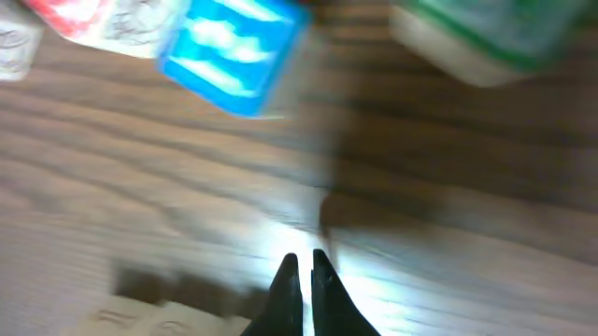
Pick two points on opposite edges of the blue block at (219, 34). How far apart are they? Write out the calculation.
Real span ≈ 3.0 cm
Endpoints: (184, 16), (284, 70)
Apparent span = sqrt((284 - 184)^2 + (70 - 16)^2) = 114 px
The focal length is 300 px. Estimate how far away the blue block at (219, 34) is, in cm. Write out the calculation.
Depth = focal length * real span / apparent span = 300 * 3.0 / 114 = 7.9 cm
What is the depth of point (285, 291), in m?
0.067
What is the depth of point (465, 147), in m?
0.094
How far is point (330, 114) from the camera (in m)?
0.104
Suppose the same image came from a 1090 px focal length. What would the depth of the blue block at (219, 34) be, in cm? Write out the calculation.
Depth = focal length * real span / apparent span = 1090 * 3.0 / 114 = 28.7 cm
